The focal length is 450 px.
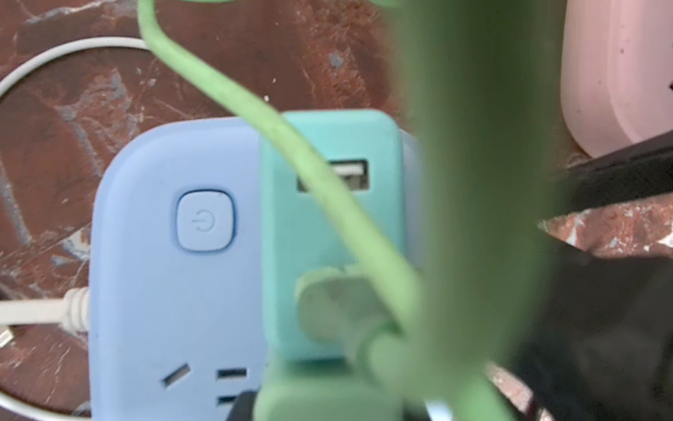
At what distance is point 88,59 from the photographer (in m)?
0.151

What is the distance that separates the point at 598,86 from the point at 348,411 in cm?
11.7

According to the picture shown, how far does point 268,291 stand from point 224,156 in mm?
49

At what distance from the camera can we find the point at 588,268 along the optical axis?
0.065m

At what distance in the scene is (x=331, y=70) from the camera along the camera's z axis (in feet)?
0.508

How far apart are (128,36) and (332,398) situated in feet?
0.433

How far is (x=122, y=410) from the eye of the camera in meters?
0.122

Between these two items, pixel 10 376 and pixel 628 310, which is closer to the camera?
pixel 628 310

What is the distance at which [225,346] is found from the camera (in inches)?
4.79

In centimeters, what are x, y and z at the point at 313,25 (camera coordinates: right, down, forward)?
(-0.8, -6.1, 15.3)

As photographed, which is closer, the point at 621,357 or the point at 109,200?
the point at 621,357

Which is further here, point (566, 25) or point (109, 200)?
point (566, 25)

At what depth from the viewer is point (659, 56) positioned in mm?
129

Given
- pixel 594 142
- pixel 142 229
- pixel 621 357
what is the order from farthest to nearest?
1. pixel 594 142
2. pixel 142 229
3. pixel 621 357

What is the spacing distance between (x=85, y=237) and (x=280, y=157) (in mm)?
109

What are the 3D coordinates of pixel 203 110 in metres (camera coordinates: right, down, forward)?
(-0.046, -0.033, 0.154)

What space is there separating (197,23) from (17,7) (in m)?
0.061

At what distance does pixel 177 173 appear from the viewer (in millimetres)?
118

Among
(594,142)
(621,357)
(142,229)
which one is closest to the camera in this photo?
(621,357)

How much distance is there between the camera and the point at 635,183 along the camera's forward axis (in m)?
0.102

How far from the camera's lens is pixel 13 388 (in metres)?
0.159

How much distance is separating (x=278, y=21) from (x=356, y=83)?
3.4cm

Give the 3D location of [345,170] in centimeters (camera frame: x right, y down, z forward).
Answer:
(0.2, -0.7, 8.0)
